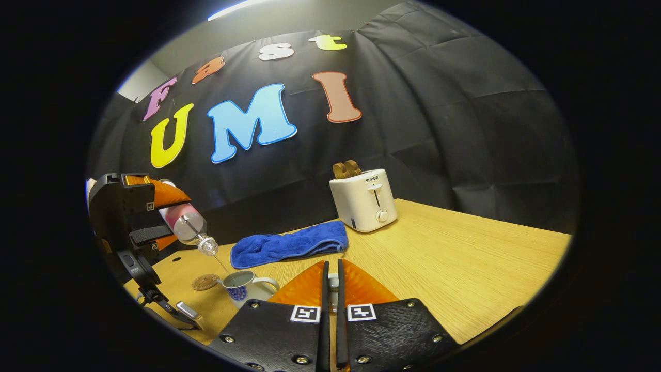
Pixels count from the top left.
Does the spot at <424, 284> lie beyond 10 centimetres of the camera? Yep.
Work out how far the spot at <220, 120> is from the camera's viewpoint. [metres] 0.518 metres.
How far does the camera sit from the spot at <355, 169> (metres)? 0.484 metres.
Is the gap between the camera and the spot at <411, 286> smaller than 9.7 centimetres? Nope.
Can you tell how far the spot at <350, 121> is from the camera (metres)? 0.648 metres.
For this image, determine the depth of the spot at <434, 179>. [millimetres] 572 millimetres.
